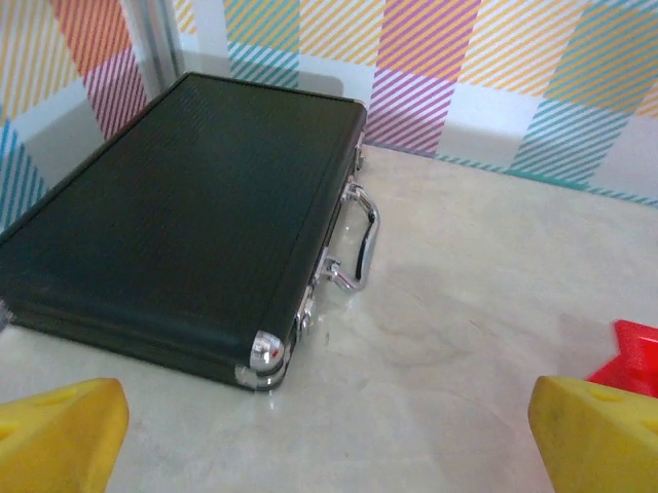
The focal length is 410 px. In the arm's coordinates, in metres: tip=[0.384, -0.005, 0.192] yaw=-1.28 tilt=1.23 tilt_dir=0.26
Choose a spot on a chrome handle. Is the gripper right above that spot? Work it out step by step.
Chrome handle: at (371, 240)
Spot straight below the gripper: below the picture
Error right in the picture ≈ 0.056 m
Error up in the picture ≈ 0.215 m
Picture right, in the arm's axes = (cos(yaw), sin(yaw)) = (cos(-1.28), sin(-1.28)) = (0.287, -0.958)
Picture up, in the arm's axes = (-sin(yaw), cos(yaw)) = (0.958, 0.287)
Move = error right × picture right + error up × picture up = 0.056 × (0.287, -0.958) + 0.215 × (0.958, 0.287) = (0.222, 0.008) m
Goal = tip + move = (0.384, -0.005) + (0.222, 0.008) = (0.606, 0.003) m
Distance to move = √(0.222² + 0.008²) = 0.222 m
Lined up (within 0.02 m)? 0.222 ≥ 0.02, so no
